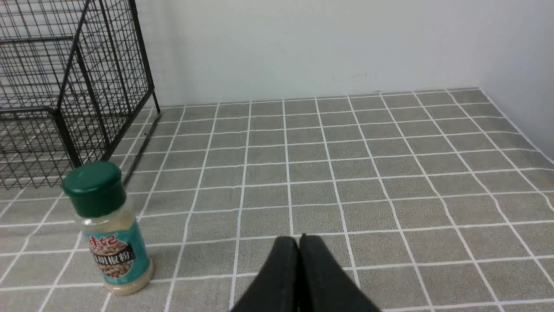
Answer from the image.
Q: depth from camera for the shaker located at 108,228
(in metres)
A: 0.266 m
